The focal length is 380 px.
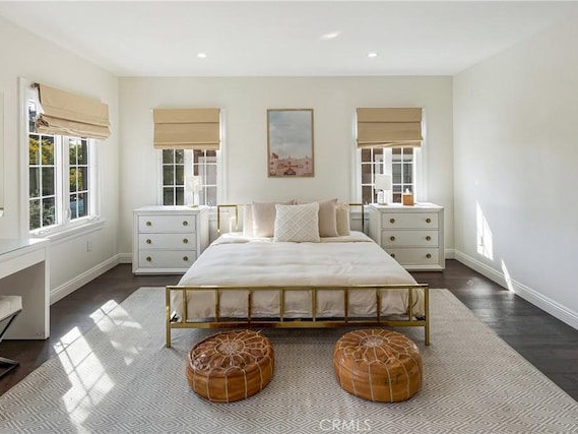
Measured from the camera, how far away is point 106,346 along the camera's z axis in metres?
2.86

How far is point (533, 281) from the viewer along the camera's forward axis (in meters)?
3.72

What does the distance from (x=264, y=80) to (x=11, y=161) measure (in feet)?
10.3

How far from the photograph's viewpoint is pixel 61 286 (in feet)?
13.0

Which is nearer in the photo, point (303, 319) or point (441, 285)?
point (303, 319)

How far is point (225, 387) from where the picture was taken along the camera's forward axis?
6.85ft

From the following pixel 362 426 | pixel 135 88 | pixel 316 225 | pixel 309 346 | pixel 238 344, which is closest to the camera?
pixel 362 426

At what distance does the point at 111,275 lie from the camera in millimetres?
4761

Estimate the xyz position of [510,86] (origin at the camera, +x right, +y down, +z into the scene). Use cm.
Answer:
(233, -137, 404)

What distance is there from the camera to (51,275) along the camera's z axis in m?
3.80

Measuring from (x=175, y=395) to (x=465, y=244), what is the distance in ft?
14.1

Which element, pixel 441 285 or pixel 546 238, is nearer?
pixel 546 238

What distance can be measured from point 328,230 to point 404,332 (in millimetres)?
1694

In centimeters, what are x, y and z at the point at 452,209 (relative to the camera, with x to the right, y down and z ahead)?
(232, -10, 544)

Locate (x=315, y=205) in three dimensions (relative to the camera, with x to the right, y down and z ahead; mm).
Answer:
(307, -130, 4450)

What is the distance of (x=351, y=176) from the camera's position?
532cm

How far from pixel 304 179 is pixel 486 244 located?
2424mm

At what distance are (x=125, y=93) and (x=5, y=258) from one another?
132 inches

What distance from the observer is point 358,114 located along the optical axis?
5.21 metres

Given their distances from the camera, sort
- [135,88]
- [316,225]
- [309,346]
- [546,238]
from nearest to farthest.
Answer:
[309,346], [546,238], [316,225], [135,88]

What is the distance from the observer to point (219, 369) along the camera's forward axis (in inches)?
83.6

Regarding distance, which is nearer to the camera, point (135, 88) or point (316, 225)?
point (316, 225)

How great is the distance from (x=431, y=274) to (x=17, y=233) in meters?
4.42
